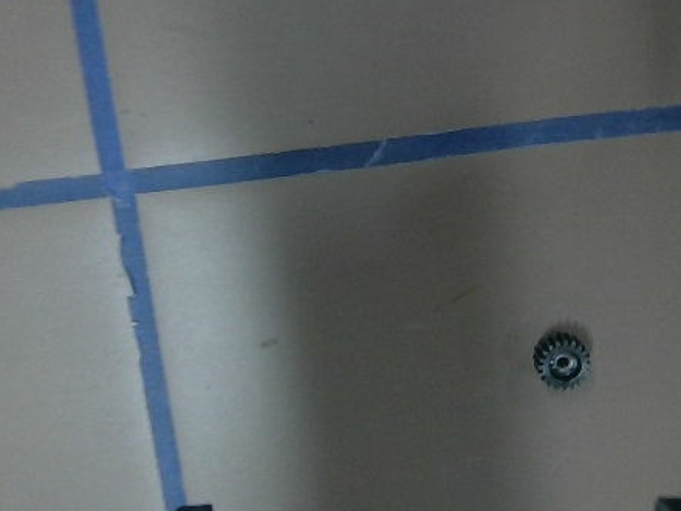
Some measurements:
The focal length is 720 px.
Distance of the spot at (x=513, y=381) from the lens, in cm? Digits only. 30.2
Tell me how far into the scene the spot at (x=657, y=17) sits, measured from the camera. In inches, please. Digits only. 10.5
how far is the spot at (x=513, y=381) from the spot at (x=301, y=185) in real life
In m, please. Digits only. 0.122
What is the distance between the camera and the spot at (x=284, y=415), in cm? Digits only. 31.1
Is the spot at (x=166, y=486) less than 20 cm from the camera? no
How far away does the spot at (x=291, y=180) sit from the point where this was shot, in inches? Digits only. 11.4
